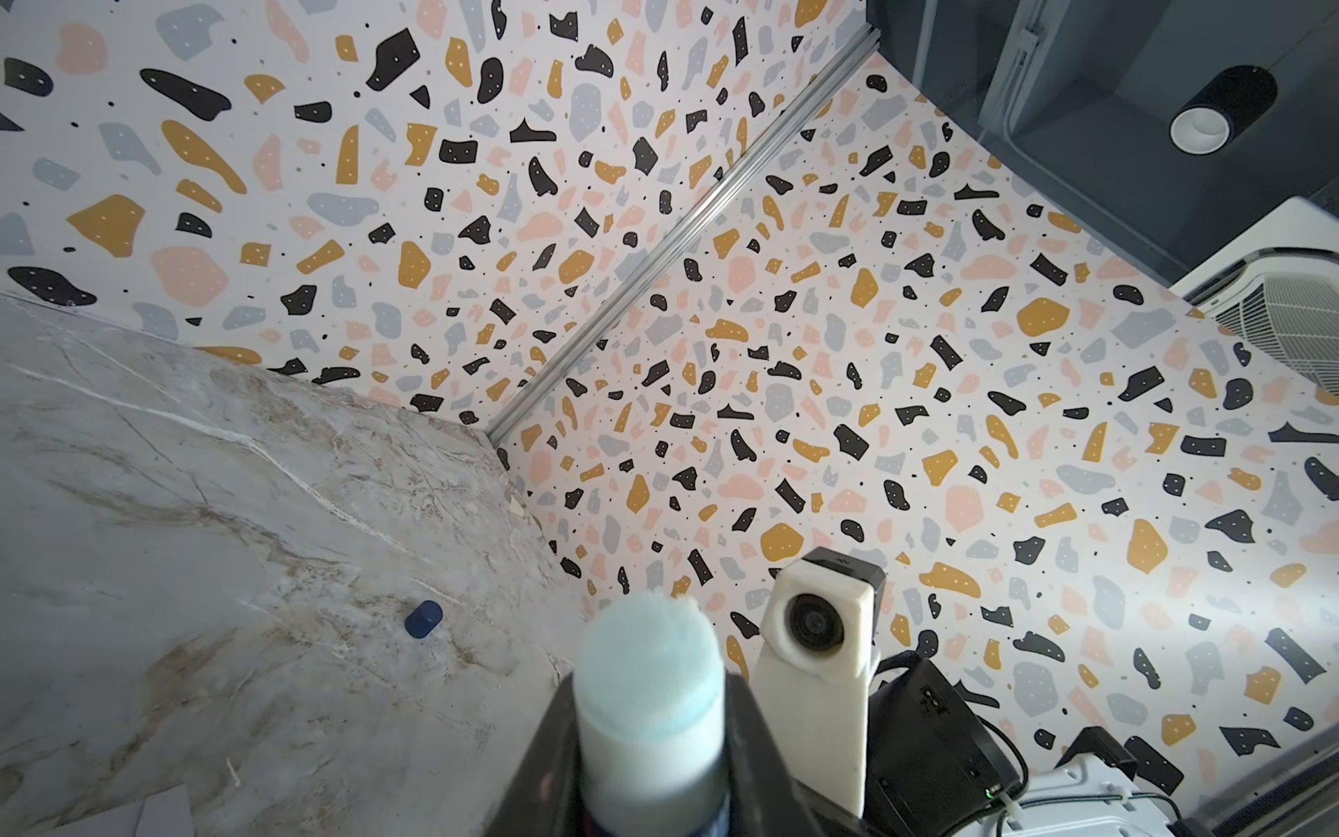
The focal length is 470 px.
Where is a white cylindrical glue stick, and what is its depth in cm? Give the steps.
Location: (648, 672)
Opposite edges: (577, 717), (723, 712)
Size in pixels = √((723 − 577)² + (717 − 712)²) = 146 px
Real size ≈ 2.1 cm
Depth = focal length × real size / size in pixels = 470 × 2.1 / 146 = 6.8 cm
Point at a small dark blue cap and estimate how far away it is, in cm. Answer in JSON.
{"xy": [425, 617], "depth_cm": 44.9}
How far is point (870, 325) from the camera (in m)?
0.760
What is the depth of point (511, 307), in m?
0.741
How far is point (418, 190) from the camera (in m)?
0.537
